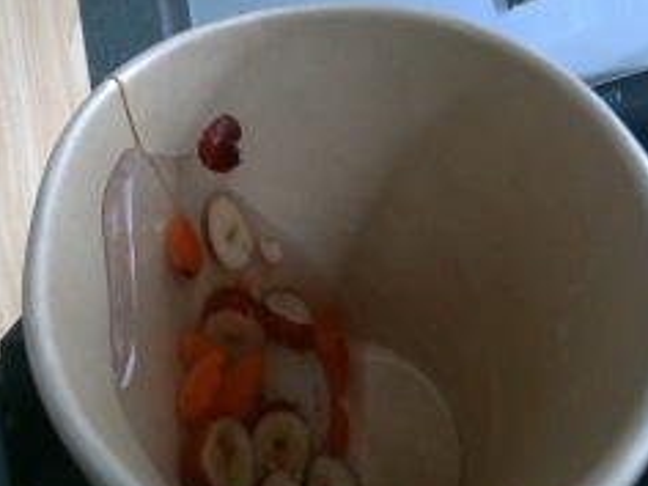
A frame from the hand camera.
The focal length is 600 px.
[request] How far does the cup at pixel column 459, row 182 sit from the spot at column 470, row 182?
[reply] 0.003 m
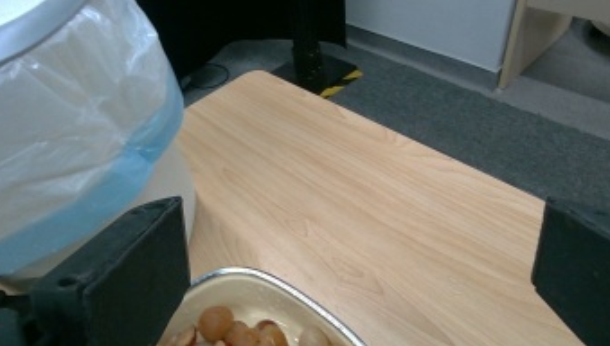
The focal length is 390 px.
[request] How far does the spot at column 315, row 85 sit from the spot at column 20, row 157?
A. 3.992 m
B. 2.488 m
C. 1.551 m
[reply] C. 1.551 m
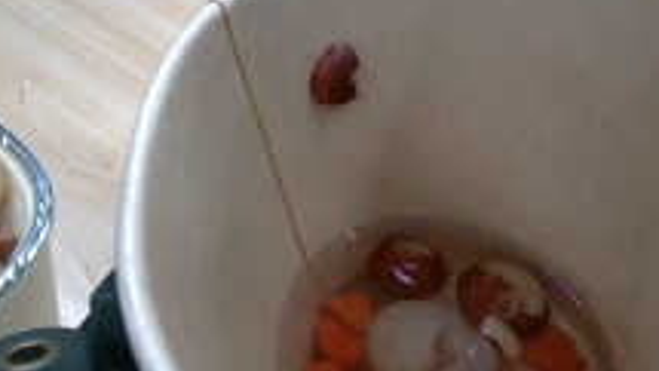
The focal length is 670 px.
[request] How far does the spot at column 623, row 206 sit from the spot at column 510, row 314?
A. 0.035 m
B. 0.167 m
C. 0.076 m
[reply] A. 0.035 m
